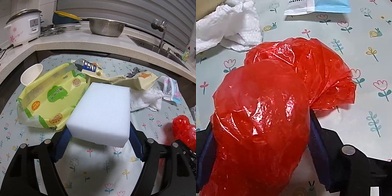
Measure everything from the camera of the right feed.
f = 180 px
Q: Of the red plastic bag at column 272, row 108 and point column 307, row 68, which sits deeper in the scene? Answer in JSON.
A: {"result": "point column 307, row 68"}
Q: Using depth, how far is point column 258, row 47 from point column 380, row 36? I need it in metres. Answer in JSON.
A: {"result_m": 0.157}
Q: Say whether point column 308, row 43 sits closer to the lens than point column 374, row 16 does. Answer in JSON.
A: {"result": true}
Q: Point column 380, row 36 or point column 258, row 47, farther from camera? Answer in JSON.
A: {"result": "point column 380, row 36"}
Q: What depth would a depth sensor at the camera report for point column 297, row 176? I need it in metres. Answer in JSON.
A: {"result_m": 0.137}
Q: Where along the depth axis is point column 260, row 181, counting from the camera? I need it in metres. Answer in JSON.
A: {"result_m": 0.097}
